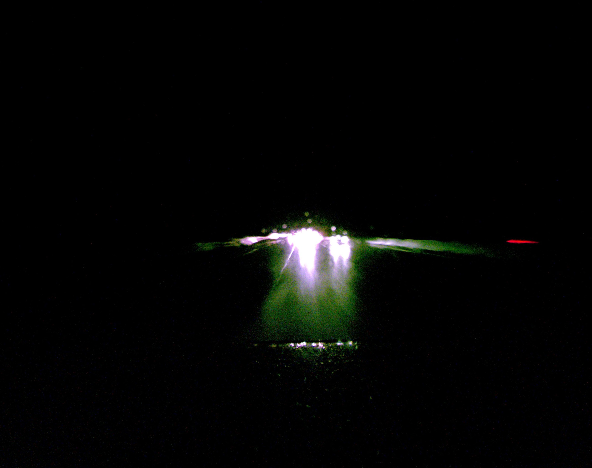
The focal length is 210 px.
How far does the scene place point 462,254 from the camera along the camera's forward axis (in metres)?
10.5

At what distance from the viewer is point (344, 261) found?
1215cm

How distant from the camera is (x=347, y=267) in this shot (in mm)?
10058

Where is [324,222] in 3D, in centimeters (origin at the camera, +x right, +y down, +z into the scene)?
(51, -26, 386)

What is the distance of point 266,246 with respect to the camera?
2881 centimetres

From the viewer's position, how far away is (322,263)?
11.4 meters

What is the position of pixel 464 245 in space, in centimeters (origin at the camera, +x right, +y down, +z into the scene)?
(843, 48, 1049)

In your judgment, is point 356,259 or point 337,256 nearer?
point 356,259

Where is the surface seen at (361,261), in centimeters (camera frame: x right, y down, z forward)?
(355, 141, 1154)

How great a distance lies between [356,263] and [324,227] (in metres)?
7.96

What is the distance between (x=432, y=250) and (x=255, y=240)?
28.6m

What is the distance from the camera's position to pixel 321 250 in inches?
790

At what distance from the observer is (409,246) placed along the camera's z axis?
51.4 feet

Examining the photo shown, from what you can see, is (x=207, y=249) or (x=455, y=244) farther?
(x=207, y=249)

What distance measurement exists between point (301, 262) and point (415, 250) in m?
8.62

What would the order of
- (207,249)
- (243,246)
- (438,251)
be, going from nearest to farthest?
1. (438,251)
2. (207,249)
3. (243,246)

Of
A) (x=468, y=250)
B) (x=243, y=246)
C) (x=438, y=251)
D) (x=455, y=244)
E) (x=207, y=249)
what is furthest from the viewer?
(x=243, y=246)

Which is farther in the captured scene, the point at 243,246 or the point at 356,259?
the point at 243,246

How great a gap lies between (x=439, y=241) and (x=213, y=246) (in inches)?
705

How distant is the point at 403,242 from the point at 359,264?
26.0ft

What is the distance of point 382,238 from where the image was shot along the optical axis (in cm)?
2136

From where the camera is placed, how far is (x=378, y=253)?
15093 millimetres

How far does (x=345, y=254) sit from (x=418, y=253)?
4886 millimetres
